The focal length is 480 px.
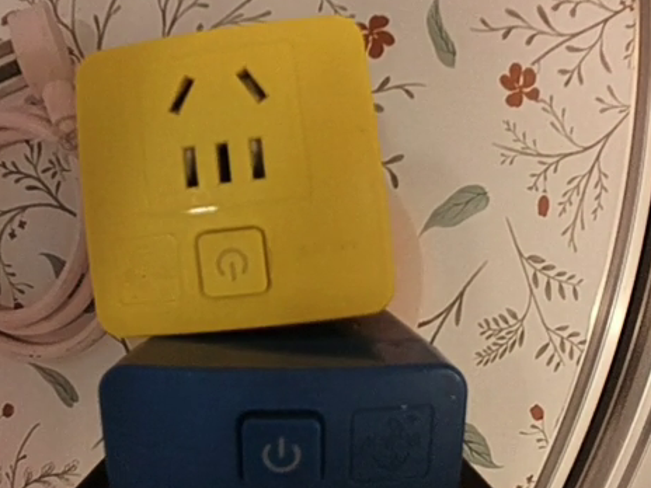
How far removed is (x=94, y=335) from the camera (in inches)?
6.77

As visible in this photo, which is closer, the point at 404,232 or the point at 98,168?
the point at 98,168

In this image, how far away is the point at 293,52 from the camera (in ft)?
0.280

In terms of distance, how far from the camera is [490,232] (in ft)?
0.587

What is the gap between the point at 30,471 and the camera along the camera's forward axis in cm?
17.5

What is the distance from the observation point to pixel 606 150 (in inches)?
7.08

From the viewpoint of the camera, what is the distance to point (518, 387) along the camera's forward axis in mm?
184

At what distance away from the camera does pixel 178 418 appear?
68 millimetres

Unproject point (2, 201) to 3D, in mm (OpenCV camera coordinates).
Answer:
(-134, -17, 167)

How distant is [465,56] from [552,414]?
0.507 feet

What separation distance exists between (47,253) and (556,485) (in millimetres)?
250

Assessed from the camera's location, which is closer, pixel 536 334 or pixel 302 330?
pixel 302 330

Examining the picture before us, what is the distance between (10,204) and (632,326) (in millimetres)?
281

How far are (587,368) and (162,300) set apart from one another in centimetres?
18.3

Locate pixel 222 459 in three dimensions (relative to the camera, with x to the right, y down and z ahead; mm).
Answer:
(-15, 33, 68)

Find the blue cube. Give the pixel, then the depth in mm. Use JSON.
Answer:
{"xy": [281, 443], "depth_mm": 68}

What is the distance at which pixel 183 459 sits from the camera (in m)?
0.068

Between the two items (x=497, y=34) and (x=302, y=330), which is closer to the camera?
(x=302, y=330)
